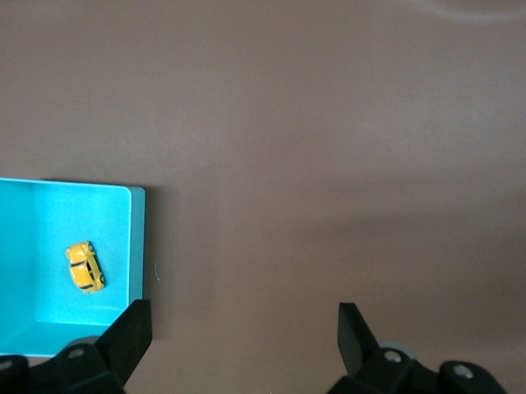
- To sit in the horizontal centre of the image, should the yellow beetle car located at [85, 268] move right or left?
= right
- Must the turquoise bin located at [46, 217] go left or right to be in the horizontal centre of the picture?
= right
